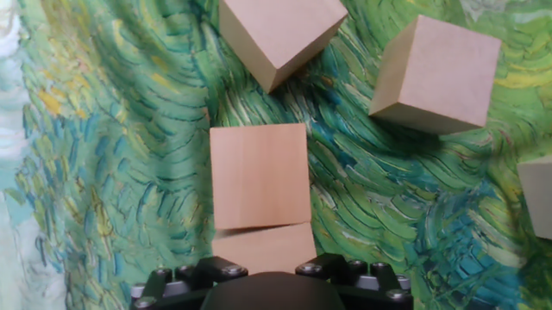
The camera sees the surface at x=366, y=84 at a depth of 29.9 cm.
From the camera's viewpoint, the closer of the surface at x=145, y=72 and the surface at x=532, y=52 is the surface at x=145, y=72.
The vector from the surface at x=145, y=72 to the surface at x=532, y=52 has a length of 29.9 cm.
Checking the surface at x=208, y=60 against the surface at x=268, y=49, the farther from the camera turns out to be the surface at x=208, y=60.
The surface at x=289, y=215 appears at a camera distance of 23.0 cm.
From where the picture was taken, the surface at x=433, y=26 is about 24.5 cm away.
